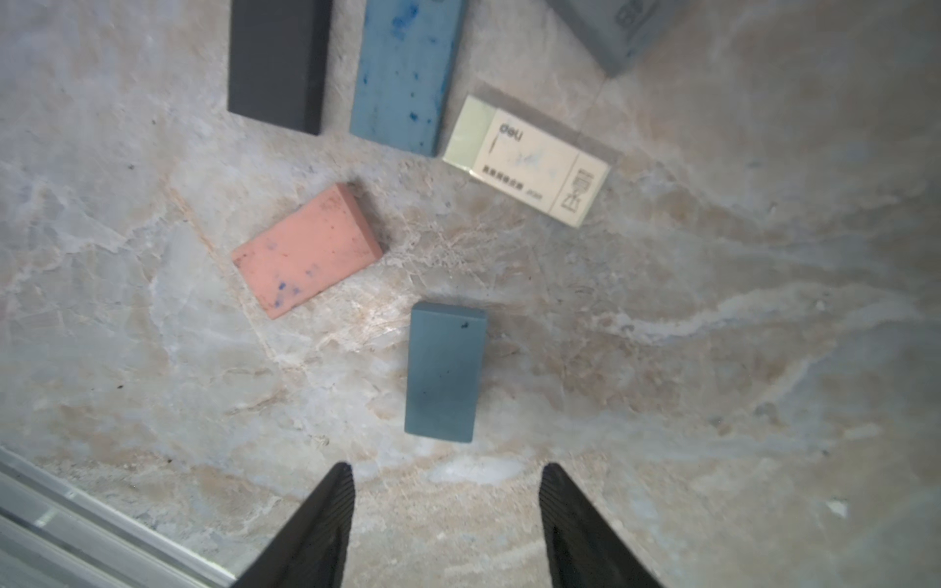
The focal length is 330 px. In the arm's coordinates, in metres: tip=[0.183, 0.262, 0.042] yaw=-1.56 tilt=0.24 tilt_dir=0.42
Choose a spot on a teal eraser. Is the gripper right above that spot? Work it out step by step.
Teal eraser: at (442, 371)
Where the gripper would land: (457, 432)
Error right in the image ≈ -0.005 m
Error up in the image ≈ 0.022 m
Image right, in the arm's axes = (cos(yaw), sin(yaw)) = (cos(-1.56), sin(-1.56)) = (0.011, -1.000)
Image up, in the arm's axes = (-sin(yaw), cos(yaw)) = (1.000, 0.011)
Move = error right × image right + error up × image up = -0.005 × (0.011, -1.000) + 0.022 × (1.000, 0.011) = (0.022, 0.005) m
New position = tip + move = (0.183, 0.262) + (0.022, 0.005) = (0.205, 0.267) m
Length of the move = √(0.022² + 0.005²) = 0.023 m
Lined up (within 0.02 m)? 0.023 ≥ 0.02, so no
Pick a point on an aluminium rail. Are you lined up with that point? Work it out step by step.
Aluminium rail: at (76, 513)
Where the gripper would land: (457, 432)
Error right in the image ≈ -0.191 m
Error up in the image ≈ -0.069 m
Image right, in the arm's axes = (cos(yaw), sin(yaw)) = (cos(-1.56), sin(-1.56)) = (0.011, -1.000)
Image up, in the arm's axes = (-sin(yaw), cos(yaw)) = (1.000, 0.011)
Move = error right × image right + error up × image up = -0.191 × (0.011, -1.000) + (-0.069) × (1.000, 0.011) = (-0.071, 0.190) m
New position = tip + move = (0.183, 0.262) + (-0.071, 0.190) = (0.112, 0.452) m
Length of the move = √((-0.071)² + 0.190²) = 0.203 m
Lined up (within 0.02 m)? 0.203 ≥ 0.02, so no
